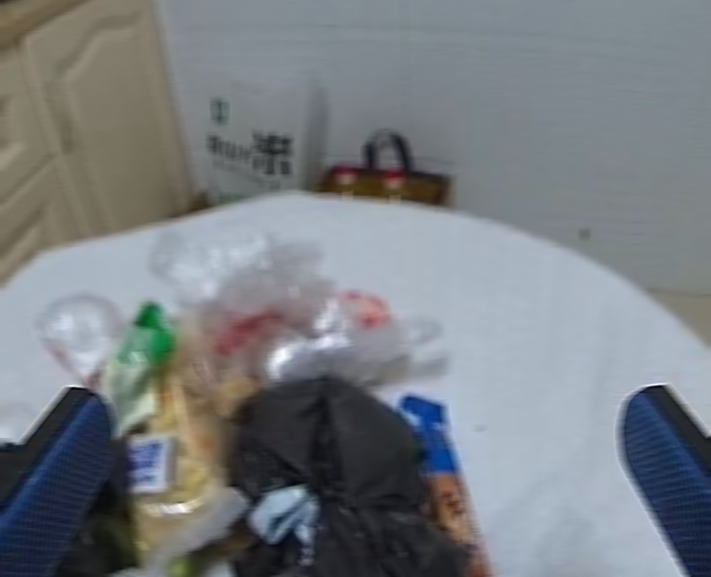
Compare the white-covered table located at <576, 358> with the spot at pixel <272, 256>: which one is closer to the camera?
the spot at pixel <272, 256>
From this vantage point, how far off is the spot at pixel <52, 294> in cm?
~39.8 cm
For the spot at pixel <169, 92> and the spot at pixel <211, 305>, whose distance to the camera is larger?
the spot at pixel <169, 92>
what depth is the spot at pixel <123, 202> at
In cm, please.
~112.2 cm
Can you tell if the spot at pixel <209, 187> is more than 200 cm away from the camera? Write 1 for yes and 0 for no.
0
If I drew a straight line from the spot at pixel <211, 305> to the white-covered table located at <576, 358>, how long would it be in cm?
~20.9 cm
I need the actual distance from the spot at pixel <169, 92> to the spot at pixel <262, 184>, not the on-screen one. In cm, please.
~29.6 cm
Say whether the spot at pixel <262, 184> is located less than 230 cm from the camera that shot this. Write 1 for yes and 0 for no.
1
